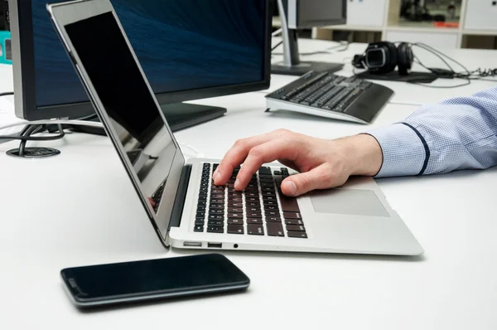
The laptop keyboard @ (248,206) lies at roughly 36 inches from the camera.
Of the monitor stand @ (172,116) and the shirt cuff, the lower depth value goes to the shirt cuff.
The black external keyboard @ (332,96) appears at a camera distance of 55 inches.
